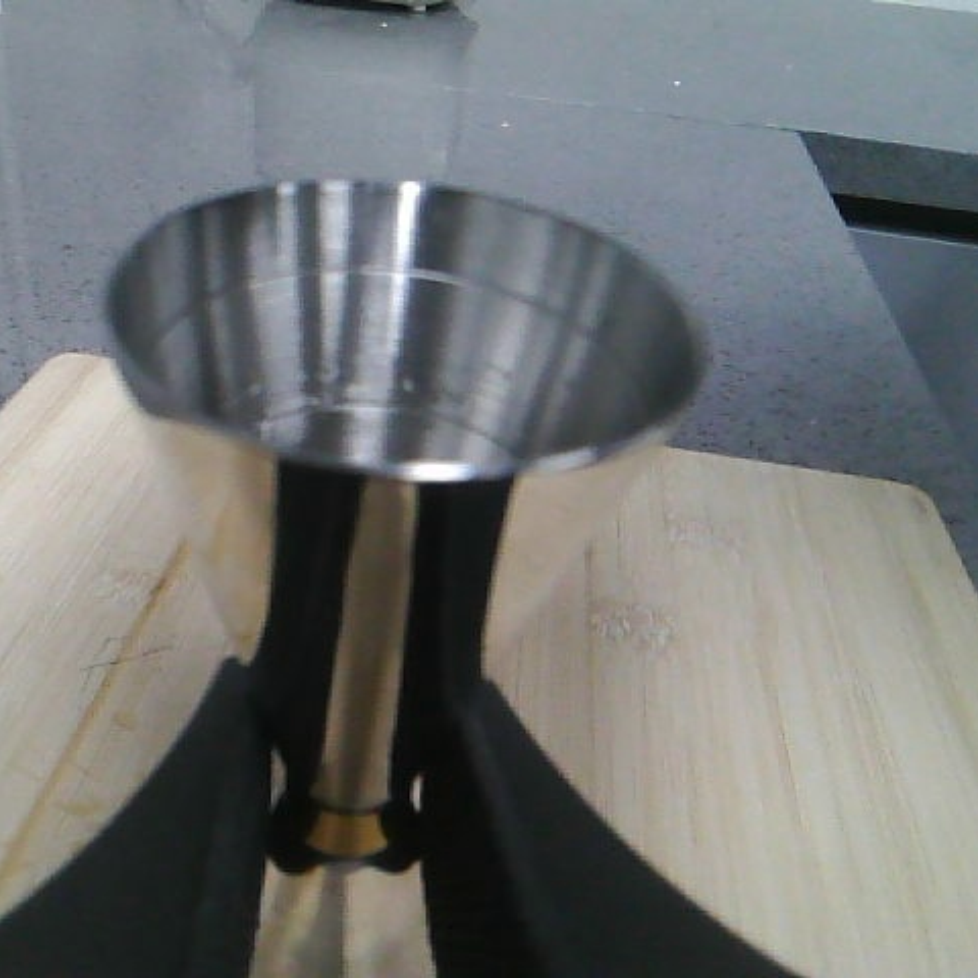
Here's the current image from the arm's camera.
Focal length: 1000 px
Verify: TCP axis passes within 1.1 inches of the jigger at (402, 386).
no
